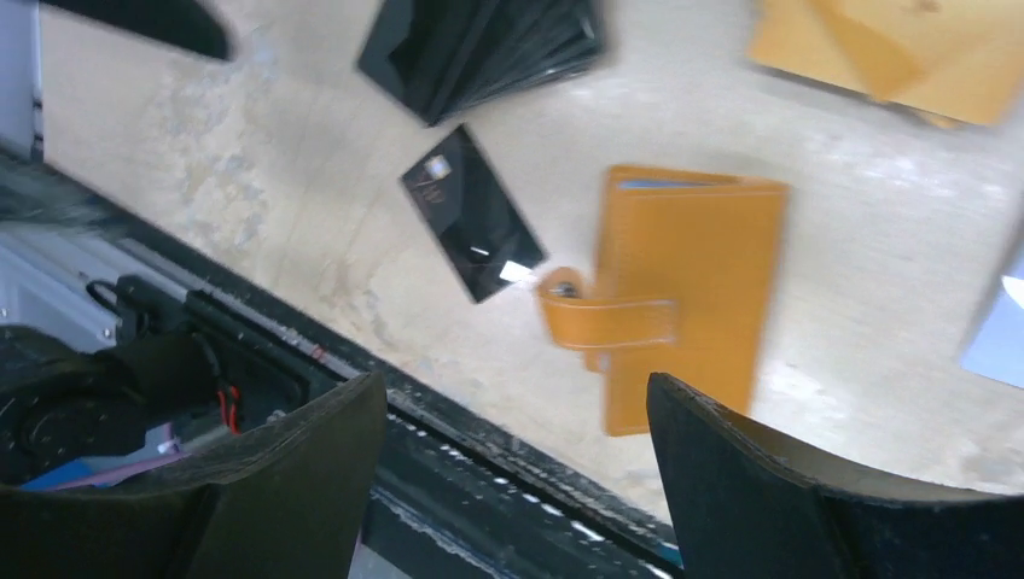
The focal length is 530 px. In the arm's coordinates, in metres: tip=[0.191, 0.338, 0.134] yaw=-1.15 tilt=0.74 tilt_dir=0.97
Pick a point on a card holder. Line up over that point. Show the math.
Card holder: at (667, 316)
Where the gripper would land: (587, 334)
Offset right in the picture ~ 0.028 m
Offset up in the picture ~ 0.005 m
Picture right, in the arm's axes = (cos(yaw), sin(yaw)) = (cos(-1.15), sin(-1.15)) = (0.408, -0.913)
Picture up, in the arm's axes = (-sin(yaw), cos(yaw)) = (0.913, 0.408)
Move = offset right * picture right + offset up * picture up = 0.028 * (0.408, -0.913) + 0.005 * (0.913, 0.408) = (0.016, -0.024) m
Goal = tip + move = (0.191, 0.338) + (0.016, -0.024) = (0.207, 0.314) m
Distance to move = sqrt(0.016**2 + (-0.024)**2) = 0.029 m
Already lined up (within 0.02 m)? 0.029 >= 0.02, so no
